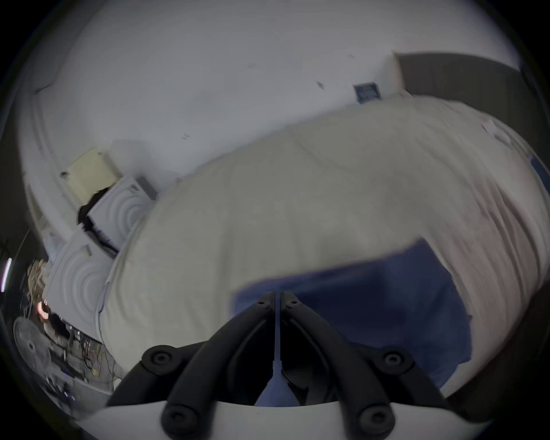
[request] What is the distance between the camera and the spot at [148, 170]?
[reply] 114.4 centimetres from the camera.
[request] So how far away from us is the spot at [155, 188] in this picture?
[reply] Close to 128.0 centimetres.
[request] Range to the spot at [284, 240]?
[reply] The spot at [284, 240] sits about 24.8 centimetres away.
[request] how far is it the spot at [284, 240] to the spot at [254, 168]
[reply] It's about 32.6 centimetres.
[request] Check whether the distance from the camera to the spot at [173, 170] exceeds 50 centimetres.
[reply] Yes
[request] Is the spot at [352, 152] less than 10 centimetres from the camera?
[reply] No
